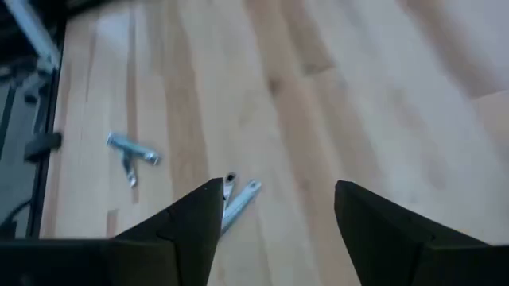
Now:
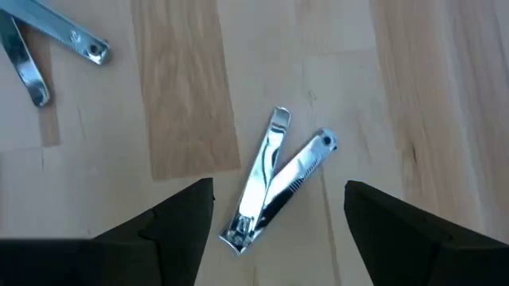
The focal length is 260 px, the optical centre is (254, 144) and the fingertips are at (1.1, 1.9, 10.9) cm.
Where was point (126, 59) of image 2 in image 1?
[165, 160]
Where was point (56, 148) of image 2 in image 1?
[137, 204]
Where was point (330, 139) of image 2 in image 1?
[255, 184]
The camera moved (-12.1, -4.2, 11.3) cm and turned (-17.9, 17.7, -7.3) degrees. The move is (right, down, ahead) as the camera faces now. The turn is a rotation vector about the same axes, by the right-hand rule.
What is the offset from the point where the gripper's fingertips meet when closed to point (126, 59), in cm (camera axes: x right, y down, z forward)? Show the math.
Same point in image 1: (165, 160)
Lens distortion: small
Without the rotation = (165, 160) rotated by (17.9, -17.7, 7.3) degrees = (58, 52)
Parallax in x = 58 - 126 = -68 px
Pixels from centre = 58 - 254 = -196 px
Depth = (focal length * move right - pixels from centre * move ahead) / parallax = (260 * (-12.1) - (-196) * 11.3) / (-68) = (-3146 - (-2214.8)) / (-68) = -931.2 / (-68) = 13.7 cm
Right of the camera = (x - centre x) * depth / focal length = (126 - 254) * 13.7 / 260 = -6.7 cm
Down from the camera = (y - centre y) * depth / focal length = (59 - 144) * 13.7 / 260 = -4.5 cm
From the fingertips = (right, down, depth) - fingertips = (-6.7, -4.5, 13.7) - (1.1, 1.9, 10.9) = (-7.8, -6.4, 2.8) cm
Between the fingers? no
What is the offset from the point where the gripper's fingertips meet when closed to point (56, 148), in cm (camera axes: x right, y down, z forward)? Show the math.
Same point in image 1: (137, 204)
Lens distortion: small
Without the rotation = (137, 204) rotated by (17.9, -17.7, 7.3) degrees = (20, 101)
Parallax in y = 101 - 148 = -47 px
Pixels from centre = 101 - 144 = -43 px
Depth = (focal length * move down - pixels from centre * move ahead) / parallax = (260 * (-4.2) - (-43) * 11.3) / (-47) = (-1092 - (-485.9)) / (-47) = -606.1 / (-47) = 12.9 cm
Right of the camera: about -10.0 cm
Down from the camera: about 0.2 cm
From the fingertips = (right, down, depth) - fingertips = (-10.0, 0.2, 12.9) - (1.1, 1.9, 10.9) = (-11.1, -1.7, 2.0) cm
Between the fingers? no
